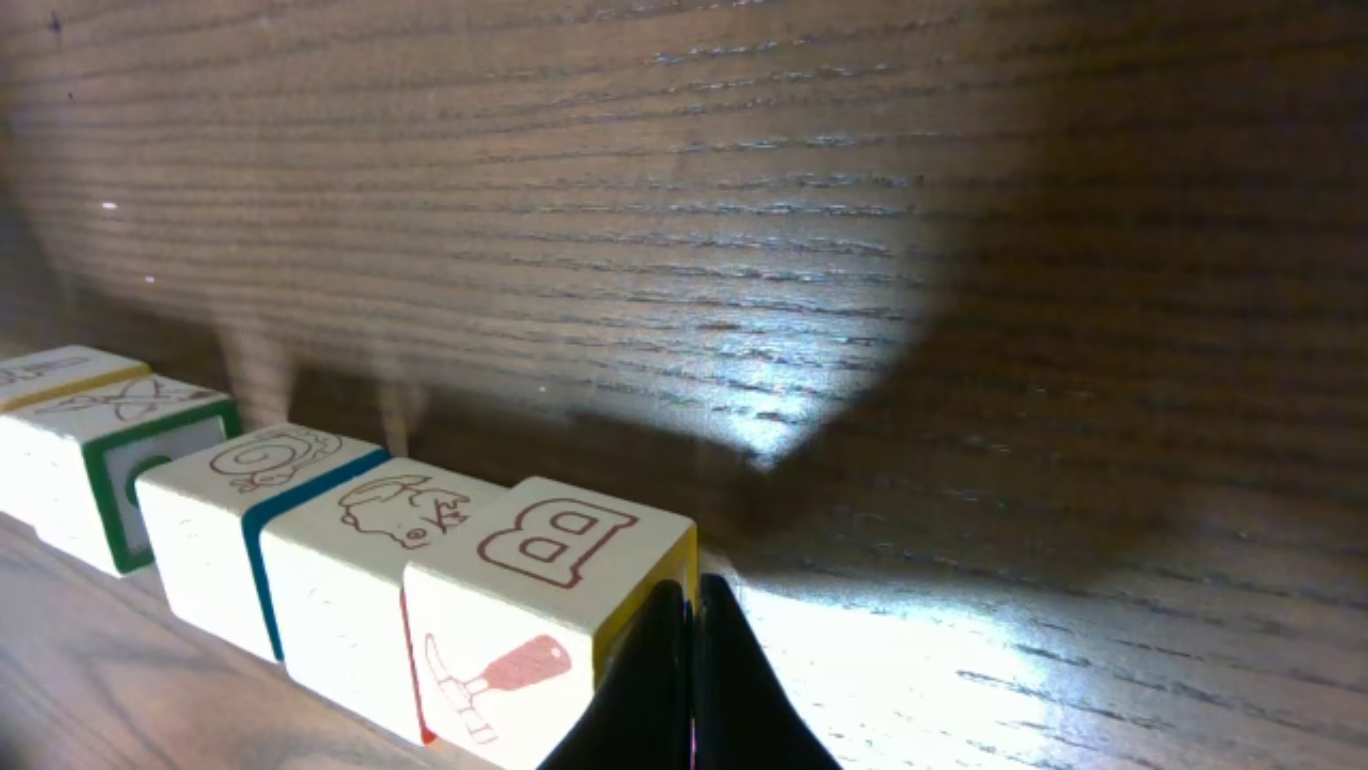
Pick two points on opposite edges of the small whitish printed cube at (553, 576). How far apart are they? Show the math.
Physical size ≈ 4.1 cm
Endpoints: (424, 716), (625, 500)
Size in the image = √((625 - 424)² + (716 - 500)²) = 295 px
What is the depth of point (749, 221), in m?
0.085
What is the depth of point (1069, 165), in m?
0.069
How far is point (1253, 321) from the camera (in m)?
0.066
